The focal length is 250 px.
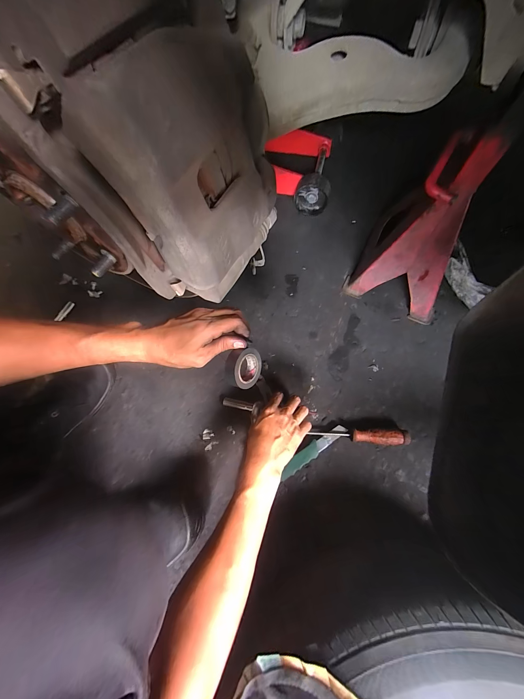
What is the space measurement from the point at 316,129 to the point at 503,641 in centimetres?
104.7

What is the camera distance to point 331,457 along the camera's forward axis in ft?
1.616

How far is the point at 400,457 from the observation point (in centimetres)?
49.0

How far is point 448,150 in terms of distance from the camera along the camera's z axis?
411mm

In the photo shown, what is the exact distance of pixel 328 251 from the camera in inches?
26.65

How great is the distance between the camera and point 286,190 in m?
0.718

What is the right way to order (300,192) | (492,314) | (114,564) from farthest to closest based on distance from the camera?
(300,192)
(492,314)
(114,564)

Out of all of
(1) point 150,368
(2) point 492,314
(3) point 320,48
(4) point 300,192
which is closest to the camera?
(2) point 492,314

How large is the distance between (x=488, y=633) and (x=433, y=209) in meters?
0.559

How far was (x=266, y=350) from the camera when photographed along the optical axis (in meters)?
0.578

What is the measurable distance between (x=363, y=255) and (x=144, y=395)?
0.615 m

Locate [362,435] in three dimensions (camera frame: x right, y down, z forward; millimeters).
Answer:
(192, 164, 484)

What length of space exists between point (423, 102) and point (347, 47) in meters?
0.125

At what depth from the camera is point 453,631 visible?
251mm

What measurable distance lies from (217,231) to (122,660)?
0.767ft

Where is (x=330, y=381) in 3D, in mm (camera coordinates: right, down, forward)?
(149, 70, 548)

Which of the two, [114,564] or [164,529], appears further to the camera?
[164,529]

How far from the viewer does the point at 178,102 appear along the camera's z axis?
13.5 centimetres

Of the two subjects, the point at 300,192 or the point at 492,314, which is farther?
the point at 300,192

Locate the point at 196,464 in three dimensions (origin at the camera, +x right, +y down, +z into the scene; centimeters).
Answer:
(-12.9, 22.6, 49.8)

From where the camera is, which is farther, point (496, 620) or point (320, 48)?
point (320, 48)

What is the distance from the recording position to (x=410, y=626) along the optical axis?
0.256 metres

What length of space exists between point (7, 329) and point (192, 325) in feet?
0.633
